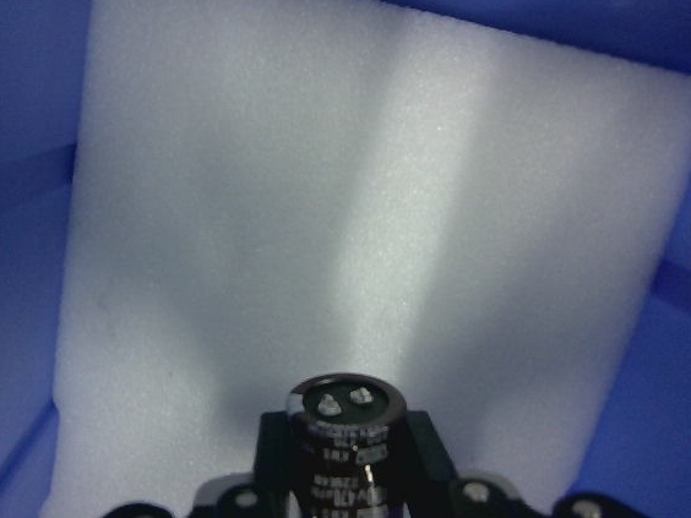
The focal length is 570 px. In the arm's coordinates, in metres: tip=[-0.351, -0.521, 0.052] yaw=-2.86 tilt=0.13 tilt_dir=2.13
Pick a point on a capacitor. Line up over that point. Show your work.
Capacitor: at (349, 427)
Going straight down, the gripper lands at: (344, 446)
Offset right in the image ≈ -0.001 m
Offset up in the image ≈ 0.018 m
Image right, in the arm's axes = (cos(yaw), sin(yaw)) = (cos(-2.86), sin(-2.86)) = (-0.961, -0.278)
Image up, in the arm's axes = (-sin(yaw), cos(yaw)) = (0.278, -0.961)
Move = offset right × image right + offset up × image up = -0.001 × (-0.961, -0.278) + 0.018 × (0.278, -0.961) = (0.006, -0.017) m
New position = tip + move = (-0.351, -0.521) + (0.006, -0.017) = (-0.345, -0.538) m
Length of the move = √(0.006² + (-0.017)²) = 0.018 m
Lined up already (within 0.02 m)? 0.018 < 0.02, so yes
